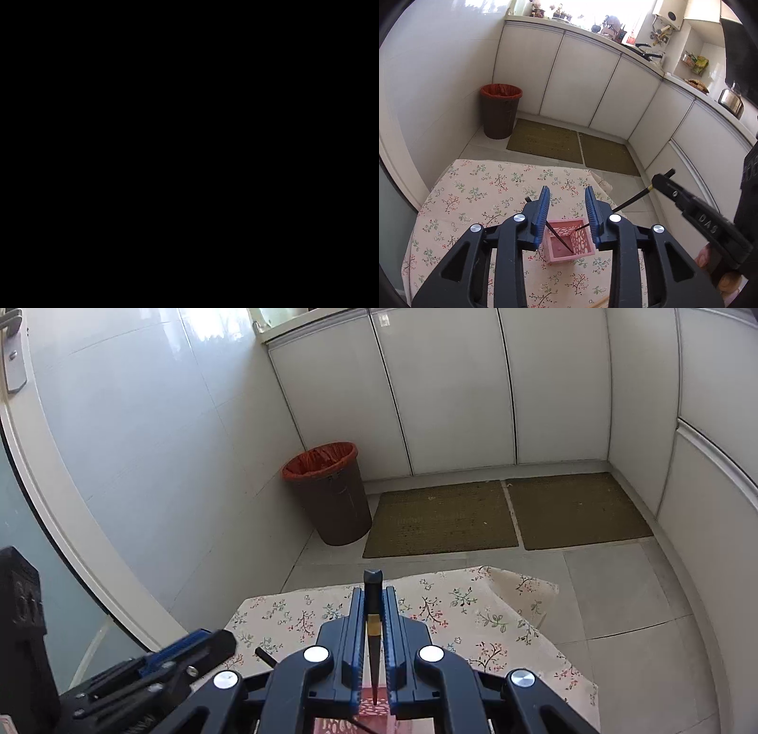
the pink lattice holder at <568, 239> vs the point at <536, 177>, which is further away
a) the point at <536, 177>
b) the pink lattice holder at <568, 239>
a)
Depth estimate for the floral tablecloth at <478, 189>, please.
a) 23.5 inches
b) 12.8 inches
b)
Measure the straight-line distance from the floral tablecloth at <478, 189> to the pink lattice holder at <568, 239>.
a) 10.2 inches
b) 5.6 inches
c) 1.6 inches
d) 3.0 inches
a)
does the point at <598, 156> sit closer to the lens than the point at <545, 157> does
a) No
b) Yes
a)
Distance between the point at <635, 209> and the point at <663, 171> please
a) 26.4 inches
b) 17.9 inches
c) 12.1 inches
c)
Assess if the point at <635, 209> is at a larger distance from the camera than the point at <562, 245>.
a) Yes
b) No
a)
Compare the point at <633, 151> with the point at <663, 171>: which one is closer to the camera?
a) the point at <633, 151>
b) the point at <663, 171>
b)
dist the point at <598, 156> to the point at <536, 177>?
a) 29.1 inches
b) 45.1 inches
a)
